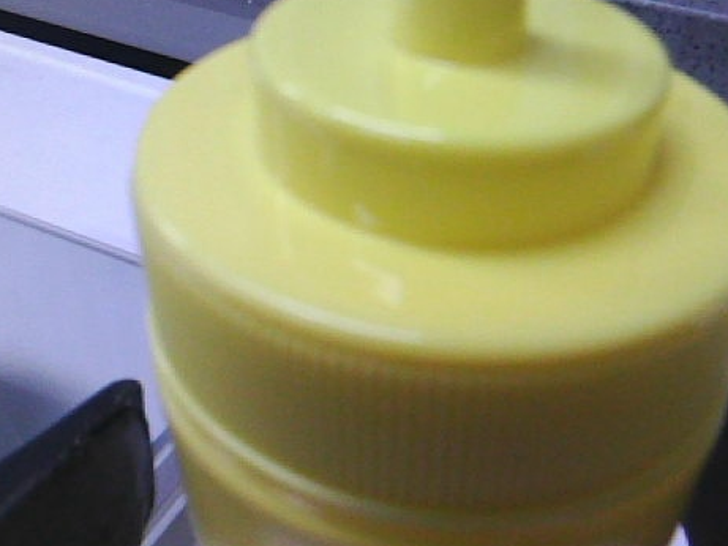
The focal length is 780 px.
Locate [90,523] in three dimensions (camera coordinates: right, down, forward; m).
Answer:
(-0.033, 0.030, 0.100)

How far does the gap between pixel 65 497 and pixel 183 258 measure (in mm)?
48

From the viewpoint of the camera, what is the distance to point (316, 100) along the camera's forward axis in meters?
0.060

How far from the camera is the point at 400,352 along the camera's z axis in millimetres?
54

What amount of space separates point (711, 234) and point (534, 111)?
0.020m

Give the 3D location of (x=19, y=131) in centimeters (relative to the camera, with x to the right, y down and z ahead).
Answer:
(-16.9, -7.0, 39.3)

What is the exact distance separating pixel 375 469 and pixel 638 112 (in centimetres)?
3.5

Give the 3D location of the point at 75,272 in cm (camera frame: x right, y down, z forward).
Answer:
(-9.1, -0.1, 25.5)

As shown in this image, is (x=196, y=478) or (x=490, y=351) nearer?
(x=490, y=351)

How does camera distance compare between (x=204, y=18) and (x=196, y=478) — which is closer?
(x=196, y=478)

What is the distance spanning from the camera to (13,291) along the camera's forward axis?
9.75 inches

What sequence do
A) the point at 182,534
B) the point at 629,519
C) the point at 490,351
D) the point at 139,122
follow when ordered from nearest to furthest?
the point at 490,351 → the point at 629,519 → the point at 182,534 → the point at 139,122

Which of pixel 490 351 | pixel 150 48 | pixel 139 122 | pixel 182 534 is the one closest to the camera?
pixel 490 351

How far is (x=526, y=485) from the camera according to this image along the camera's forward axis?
0.063m

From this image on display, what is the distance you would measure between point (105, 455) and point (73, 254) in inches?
6.82

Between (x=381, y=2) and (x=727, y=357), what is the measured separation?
0.155ft

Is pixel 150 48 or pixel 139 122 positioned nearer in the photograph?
pixel 139 122

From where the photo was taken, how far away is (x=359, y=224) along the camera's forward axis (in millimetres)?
61

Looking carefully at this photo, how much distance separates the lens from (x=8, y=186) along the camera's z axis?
1.170ft

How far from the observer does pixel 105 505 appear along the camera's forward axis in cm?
10.4

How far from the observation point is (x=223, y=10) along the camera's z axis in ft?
1.300

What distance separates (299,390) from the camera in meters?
0.058

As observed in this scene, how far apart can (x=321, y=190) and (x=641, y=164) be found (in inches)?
1.06
